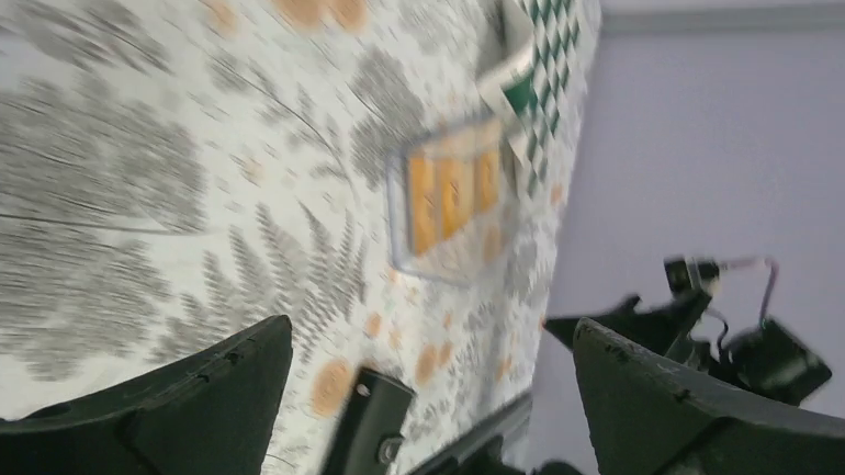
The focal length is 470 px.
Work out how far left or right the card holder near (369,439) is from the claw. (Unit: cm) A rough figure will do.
Estimate: 5 cm to the left.
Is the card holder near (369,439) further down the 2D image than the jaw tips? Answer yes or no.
Yes.
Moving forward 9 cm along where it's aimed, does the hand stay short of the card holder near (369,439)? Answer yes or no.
No
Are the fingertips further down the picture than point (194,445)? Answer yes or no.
No.
